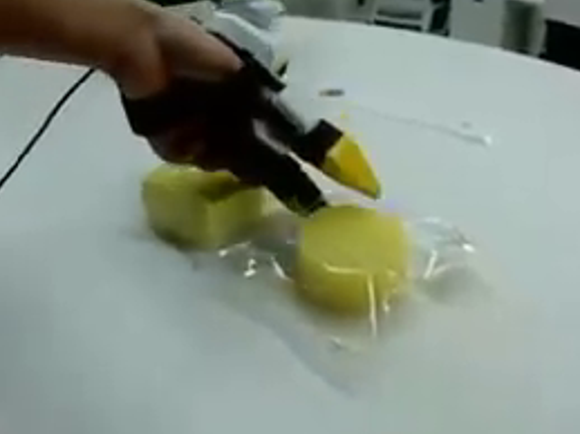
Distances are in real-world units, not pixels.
Length of the straight line joining point x=325, y=142 and point x=556, y=236?
=> It comes to 220 millimeters.
What's the z-distance of point x=419, y=408 from the camera?
=> Close to 238 millimeters.
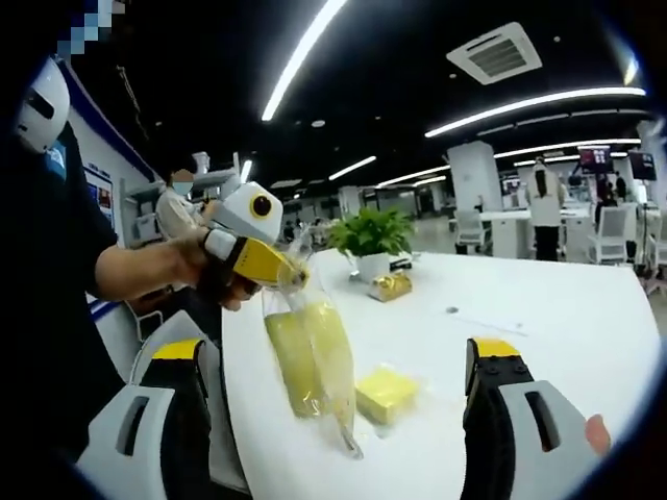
Length of the straight line joining point x=279, y=324 and point x=449, y=321?
=> It comes to 523 millimeters.
What's the z-distance of point x=176, y=329 from the camera?
=> Close to 383 millimeters.
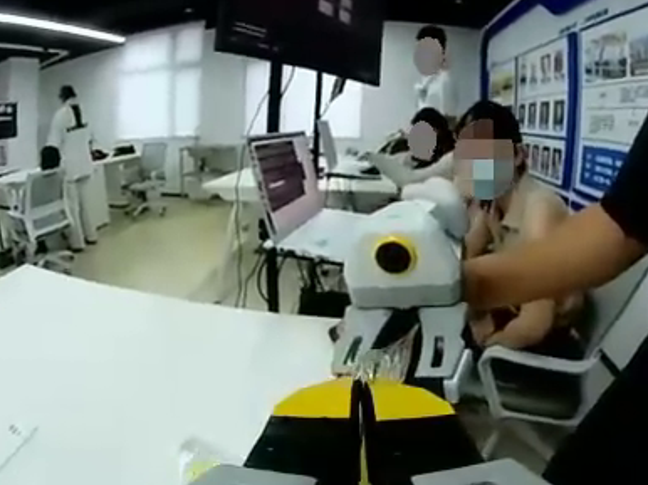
Length of the straight line joining point x=393, y=88 and point x=242, y=328?
=> It comes to 4223 millimeters.
What's the z-distance of point x=170, y=361 from the camera?
=> Close to 543 millimeters.
